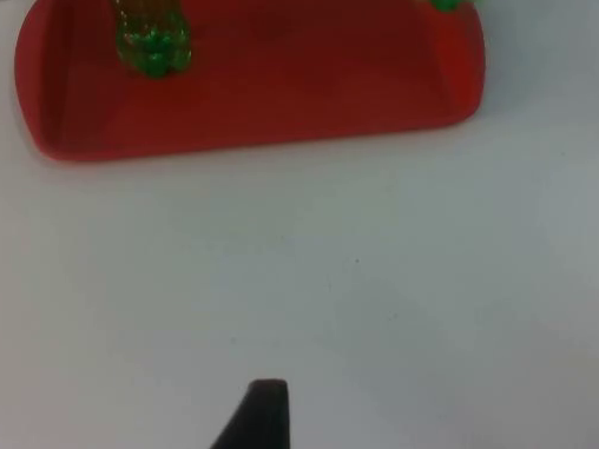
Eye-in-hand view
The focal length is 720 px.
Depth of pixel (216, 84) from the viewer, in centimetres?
Approximately 60.5 centimetres.

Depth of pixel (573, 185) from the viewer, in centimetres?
Approximately 53.1 centimetres.

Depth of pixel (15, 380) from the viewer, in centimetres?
Approximately 43.5 centimetres.

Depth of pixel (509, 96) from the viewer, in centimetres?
Approximately 59.7 centimetres.

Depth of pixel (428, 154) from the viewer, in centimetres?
Approximately 55.4 centimetres.

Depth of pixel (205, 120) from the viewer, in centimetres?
Approximately 57.5 centimetres.

